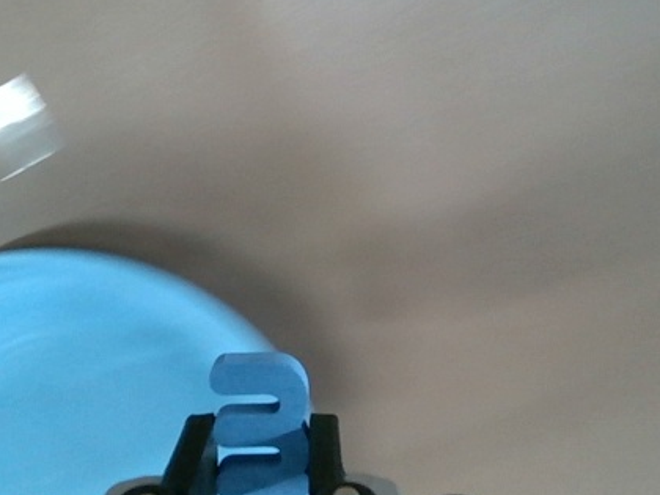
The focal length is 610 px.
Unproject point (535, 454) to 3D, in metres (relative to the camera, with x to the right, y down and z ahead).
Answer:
(0.087, 0.088, 0.267)

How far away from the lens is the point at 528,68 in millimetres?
220

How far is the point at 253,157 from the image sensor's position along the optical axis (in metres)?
0.224

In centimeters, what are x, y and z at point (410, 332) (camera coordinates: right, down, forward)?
(3.2, 3.4, 24.8)

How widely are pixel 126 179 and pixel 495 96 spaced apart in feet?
0.458

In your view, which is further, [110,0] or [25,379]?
[25,379]

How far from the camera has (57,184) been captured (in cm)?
22.3

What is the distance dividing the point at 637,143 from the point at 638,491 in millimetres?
153

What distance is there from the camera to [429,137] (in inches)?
8.86

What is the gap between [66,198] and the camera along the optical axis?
0.224 meters

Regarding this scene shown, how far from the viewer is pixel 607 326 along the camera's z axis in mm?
251

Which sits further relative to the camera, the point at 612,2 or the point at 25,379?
the point at 25,379

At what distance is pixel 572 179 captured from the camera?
23.2 centimetres

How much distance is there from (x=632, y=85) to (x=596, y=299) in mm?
83

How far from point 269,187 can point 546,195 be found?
105 mm

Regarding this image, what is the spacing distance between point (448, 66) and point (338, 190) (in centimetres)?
6.0

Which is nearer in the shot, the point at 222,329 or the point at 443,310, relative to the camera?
the point at 222,329

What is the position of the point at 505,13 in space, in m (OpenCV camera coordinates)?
(0.062, -0.083, 0.214)

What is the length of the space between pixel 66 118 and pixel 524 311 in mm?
191

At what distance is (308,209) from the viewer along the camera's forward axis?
0.757 feet

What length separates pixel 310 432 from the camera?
0.495 feet
